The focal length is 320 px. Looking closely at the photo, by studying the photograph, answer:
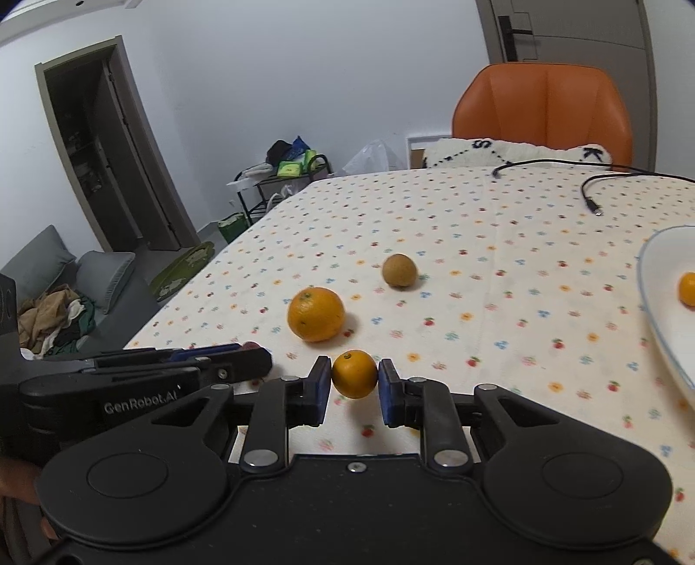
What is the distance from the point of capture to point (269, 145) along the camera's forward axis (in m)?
1.94

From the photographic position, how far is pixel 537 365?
164 millimetres

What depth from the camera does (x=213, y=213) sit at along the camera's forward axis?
255.3 centimetres

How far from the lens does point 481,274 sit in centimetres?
24.3

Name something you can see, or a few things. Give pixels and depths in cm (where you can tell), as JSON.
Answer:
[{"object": "brown round fruit", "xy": [400, 270], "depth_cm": 24.4}, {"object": "small orange", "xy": [354, 374], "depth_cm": 12.9}, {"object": "white bowl", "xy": [652, 296]}]

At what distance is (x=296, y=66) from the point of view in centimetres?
153.2

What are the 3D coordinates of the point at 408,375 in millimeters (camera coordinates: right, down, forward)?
(30, 53, 186)

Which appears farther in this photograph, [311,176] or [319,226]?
[311,176]

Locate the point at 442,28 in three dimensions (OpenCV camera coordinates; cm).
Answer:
(40.8, -123.3, 114.6)

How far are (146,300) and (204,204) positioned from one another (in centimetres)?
146.5

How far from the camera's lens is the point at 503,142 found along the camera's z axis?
66.3 centimetres

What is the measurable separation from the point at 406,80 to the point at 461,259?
153.3 centimetres

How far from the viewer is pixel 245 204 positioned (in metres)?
2.06

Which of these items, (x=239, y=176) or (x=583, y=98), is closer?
(x=583, y=98)

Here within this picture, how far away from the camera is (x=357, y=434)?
0.16 meters

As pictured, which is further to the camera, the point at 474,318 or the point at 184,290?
the point at 184,290

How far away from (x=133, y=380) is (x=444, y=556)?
0.432 ft

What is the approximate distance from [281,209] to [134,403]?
41.0 cm
